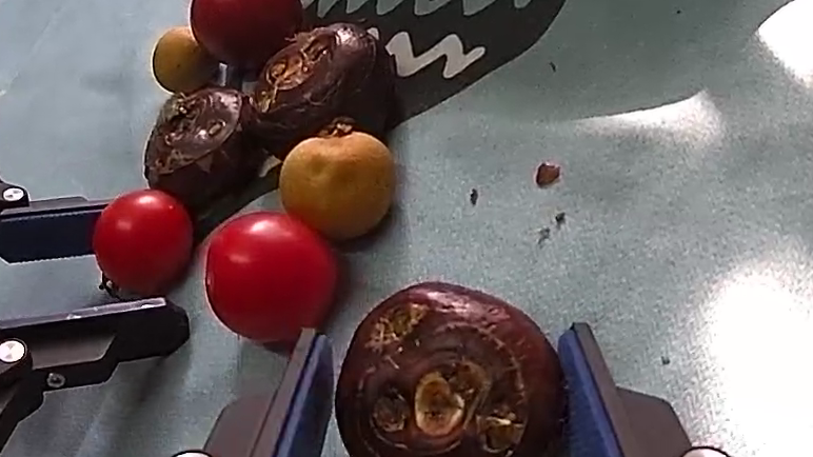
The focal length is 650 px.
The smooth round red tomato located at (272, 276) is roughly 1.2 in across.
In terms of distance to the camera, between the cherry tomato located at (142, 233) and the smooth round red tomato located at (272, 276) the larger belongs to the cherry tomato.
